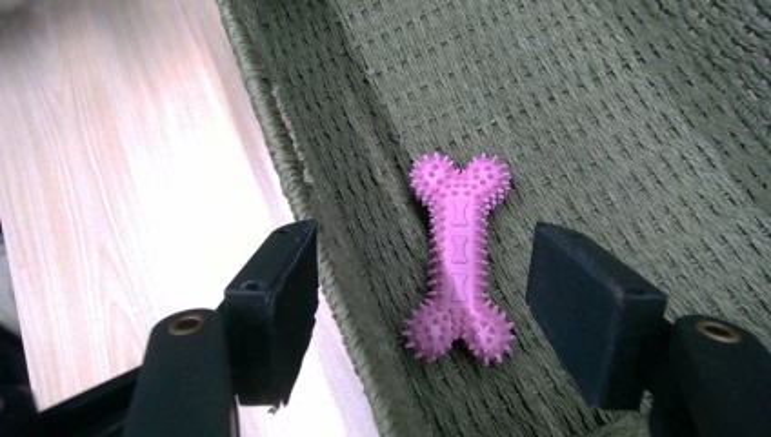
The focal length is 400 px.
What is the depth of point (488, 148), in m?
0.26
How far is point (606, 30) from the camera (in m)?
0.27
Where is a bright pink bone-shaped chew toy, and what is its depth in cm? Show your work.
Pixel: (457, 314)
Opposite edges: (459, 338), (466, 170)
Apparent size = √((466 − 459)² + (338 − 170)²) = 168 px
True size ≈ 9.2 cm
Depth = focal length × true size ÷ apparent size = 400 × 9.2 ÷ 168 = 21.9 cm
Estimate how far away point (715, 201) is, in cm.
23.2
